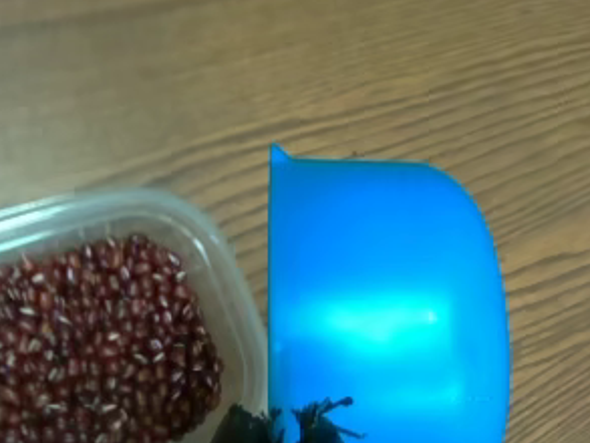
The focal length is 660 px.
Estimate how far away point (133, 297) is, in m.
0.27
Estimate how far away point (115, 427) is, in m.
0.25
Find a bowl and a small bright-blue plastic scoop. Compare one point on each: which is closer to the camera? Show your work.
Bowl: pixel (39, 228), depth ≈ 23.9 cm
Small bright-blue plastic scoop: pixel (387, 301), depth ≈ 11.6 cm
Compare the depths: 11.6 < 23.9
Answer: small bright-blue plastic scoop
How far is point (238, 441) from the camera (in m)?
0.08
